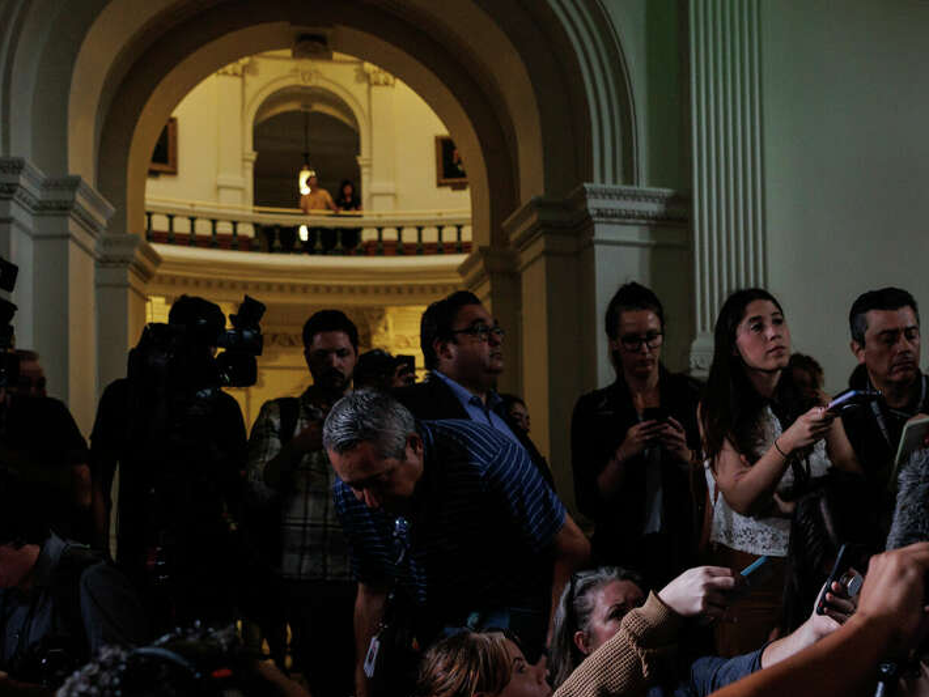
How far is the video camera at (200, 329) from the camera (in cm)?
400.0
